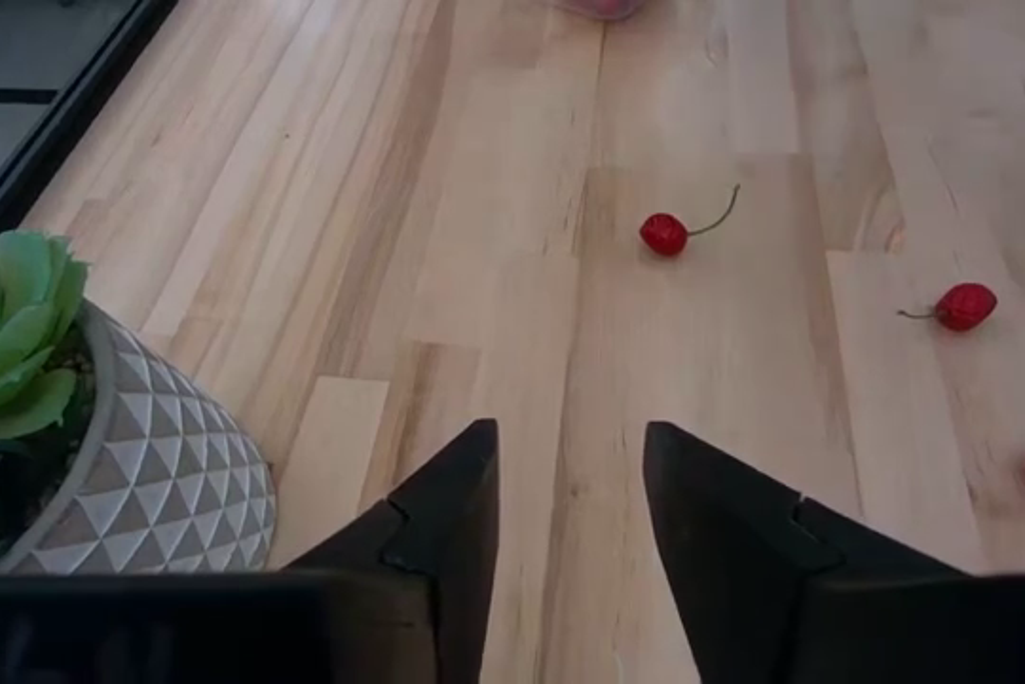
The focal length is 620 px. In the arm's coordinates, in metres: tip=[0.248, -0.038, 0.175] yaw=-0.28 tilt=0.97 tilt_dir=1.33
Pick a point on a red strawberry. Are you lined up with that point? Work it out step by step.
Red strawberry: at (965, 304)
Spot straight below the gripper: (565, 646)
Gap right in the picture ~ 0.206 m
Gap up in the picture ~ 0.148 m
Picture right, in the arm's axes = (cos(yaw), sin(yaw)) = (cos(-0.28), sin(-0.28)) = (0.961, -0.276)
Picture up, in the arm's axes = (-sin(yaw), cos(yaw)) = (0.276, 0.961)
Move = gap right * picture right + gap up * picture up = 0.206 * (0.961, -0.276) + 0.148 * (0.276, 0.961) = (0.239, 0.085) m
Goal = tip + move = (0.248, -0.038) + (0.239, 0.085) = (0.487, 0.047) m
Length of the move = sqrt(0.239**2 + 0.085**2) = 0.254 m
Lined up (within 0.02 m)? 0.254 >= 0.02, so no
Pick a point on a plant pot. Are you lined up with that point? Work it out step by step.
Plant pot: at (160, 506)
Spot straight below the gripper: (565, 646)
Gap right in the picture ~ -0.139 m
Gap up in the picture ~ 0.030 m
Picture right, in the arm's axes = (cos(yaw), sin(yaw)) = (cos(-0.28), sin(-0.28)) = (0.961, -0.276)
Picture up, in the arm's axes = (-sin(yaw), cos(yaw)) = (0.276, 0.961)
Move = gap right * picture right + gap up * picture up = -0.139 * (0.961, -0.276) + 0.030 * (0.276, 0.961) = (-0.125, 0.067) m
Goal = tip + move = (0.248, -0.038) + (-0.125, 0.067) = (0.123, 0.029) m
Length of the move = sqrt((-0.125)**2 + 0.067**2) = 0.142 m
Lined up (within 0.02 m)? 0.142 >= 0.02, so no
